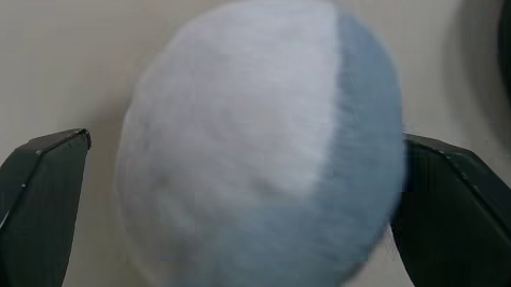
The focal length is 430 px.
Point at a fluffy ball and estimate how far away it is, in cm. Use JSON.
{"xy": [265, 160], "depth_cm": 7.2}
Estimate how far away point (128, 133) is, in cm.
9.4
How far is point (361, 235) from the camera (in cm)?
7.7
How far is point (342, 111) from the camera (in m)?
0.07
